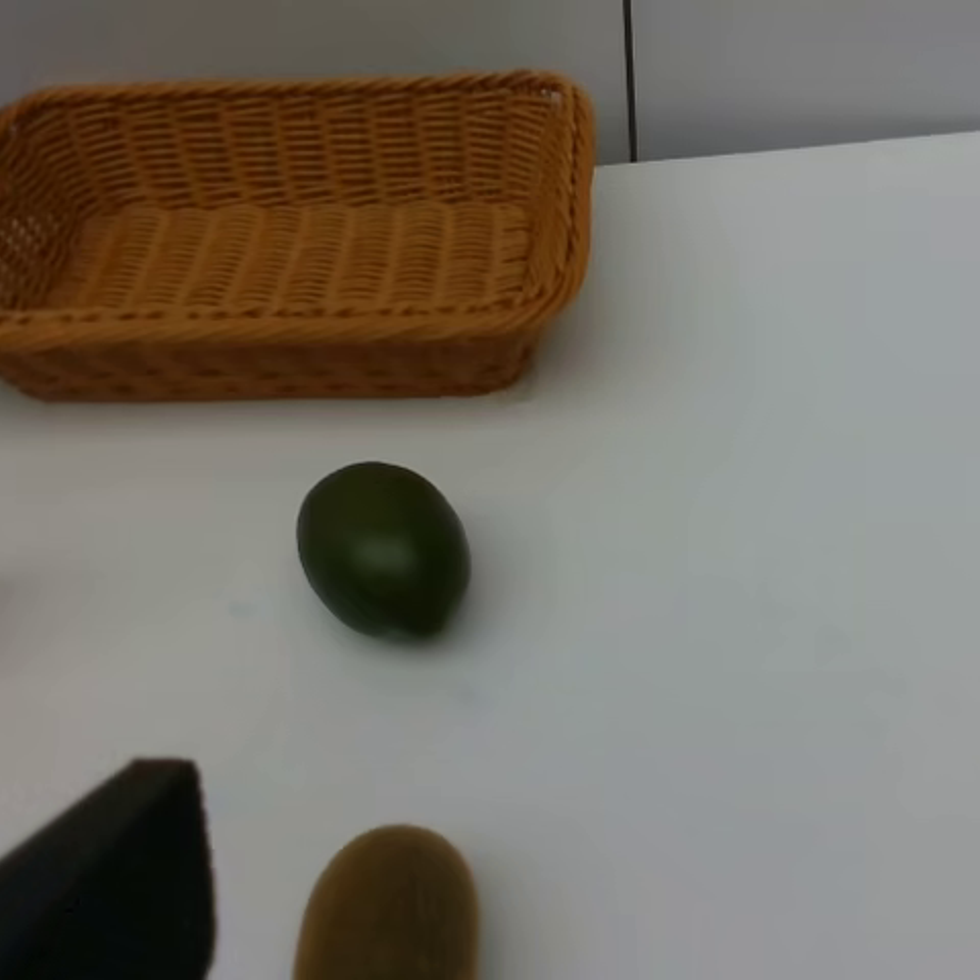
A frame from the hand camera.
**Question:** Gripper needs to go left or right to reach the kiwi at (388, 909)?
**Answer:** left

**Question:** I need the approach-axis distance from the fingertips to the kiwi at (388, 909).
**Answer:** 179 mm

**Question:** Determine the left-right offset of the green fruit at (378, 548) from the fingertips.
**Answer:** 81 mm left

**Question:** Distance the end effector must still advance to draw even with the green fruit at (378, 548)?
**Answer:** 292 mm

